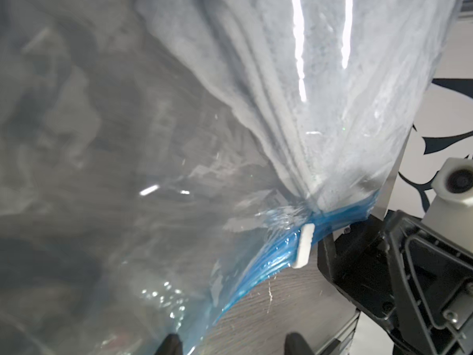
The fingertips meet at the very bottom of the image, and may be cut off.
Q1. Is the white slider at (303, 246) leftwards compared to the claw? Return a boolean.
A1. false

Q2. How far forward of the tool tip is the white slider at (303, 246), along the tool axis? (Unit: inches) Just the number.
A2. 3.4

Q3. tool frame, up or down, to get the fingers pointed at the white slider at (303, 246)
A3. down

